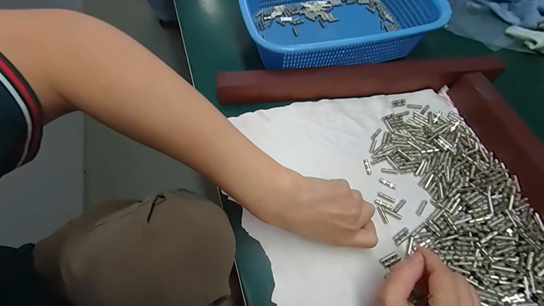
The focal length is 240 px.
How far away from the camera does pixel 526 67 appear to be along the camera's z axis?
1.308ft

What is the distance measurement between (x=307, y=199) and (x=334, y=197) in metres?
0.031

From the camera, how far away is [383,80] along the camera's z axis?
0.341 meters

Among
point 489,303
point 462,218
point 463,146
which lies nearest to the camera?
point 489,303

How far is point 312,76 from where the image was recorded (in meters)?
0.335

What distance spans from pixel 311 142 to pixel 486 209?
20.8 centimetres

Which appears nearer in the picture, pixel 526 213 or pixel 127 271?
pixel 127 271

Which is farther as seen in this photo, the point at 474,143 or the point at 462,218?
the point at 474,143

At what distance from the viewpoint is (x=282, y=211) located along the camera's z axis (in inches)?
7.70

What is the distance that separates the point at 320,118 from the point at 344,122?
0.033 meters

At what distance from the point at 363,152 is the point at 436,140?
9.7 cm

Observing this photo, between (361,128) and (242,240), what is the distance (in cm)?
21.3

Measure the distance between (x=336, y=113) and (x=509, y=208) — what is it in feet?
0.736

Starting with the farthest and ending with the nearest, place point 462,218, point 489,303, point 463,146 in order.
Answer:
point 463,146
point 462,218
point 489,303

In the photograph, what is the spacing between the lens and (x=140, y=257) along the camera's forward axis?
0.204 meters

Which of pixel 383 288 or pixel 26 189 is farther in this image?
pixel 26 189

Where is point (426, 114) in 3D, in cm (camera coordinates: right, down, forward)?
(21.8, -5.4, 33.6)

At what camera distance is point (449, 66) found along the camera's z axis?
1.081ft

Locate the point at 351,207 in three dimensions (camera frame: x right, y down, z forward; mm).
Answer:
(74, 51, 222)

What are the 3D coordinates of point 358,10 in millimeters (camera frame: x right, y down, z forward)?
(159, -261, 436)

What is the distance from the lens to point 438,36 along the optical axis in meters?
0.405

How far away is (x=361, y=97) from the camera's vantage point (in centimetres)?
35.2

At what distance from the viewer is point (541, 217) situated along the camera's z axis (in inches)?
10.43
